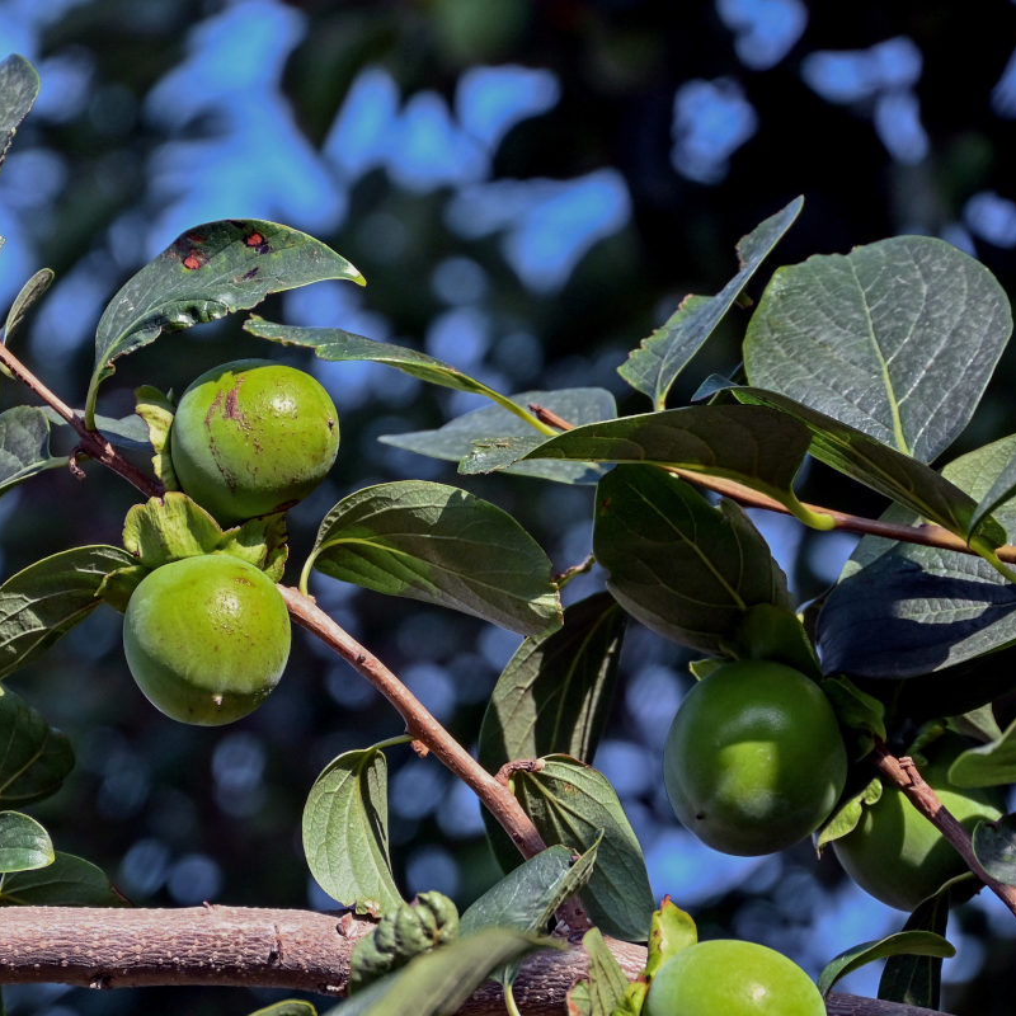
Operator: Quick one: is the fruit stem near (432, 737) under 2 centimetres wide?
Robot: yes
Operator: Judging by the image, how wide do you think the dark green persimmon near (753, 757) is? I need it in centimetres.
Robot: 5.0
Operator: For the log: distance between the green leaf near (207, 286) and the dark green persimmon near (753, 757)? I need it in centimetres.
Robot: 19.4
